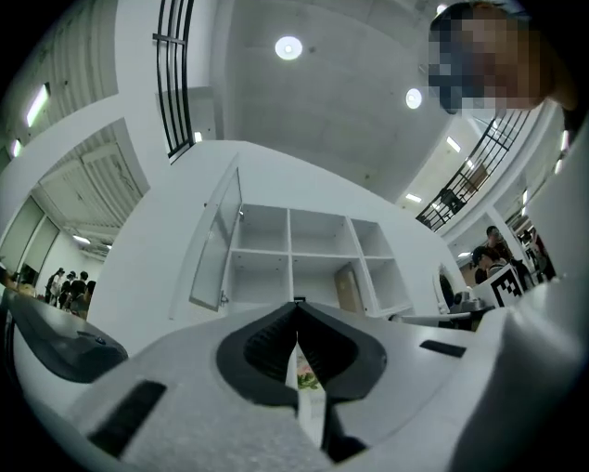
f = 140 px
Is pixel [300, 295] nearer the camera than pixel [291, 178], or is it the reverse?
Pixel [300, 295].
Of the two, pixel [356, 153] and pixel [272, 173], which is closest to the camera?
Pixel [272, 173].
What's the distance to pixel [411, 242] from the camera position? I need it in m.
1.3m.
i need the depth for pixel [319, 125]
I need it in m.
3.8m.
2.3m: is pixel [421, 246] farther than that from the camera?
No.
Can you estimate how far pixel [421, 246] is from pixel [291, 178]? I need it in m.
1.8m.
Distance, pixel [356, 153] to pixel [300, 295]? I need it in m.
5.5m.
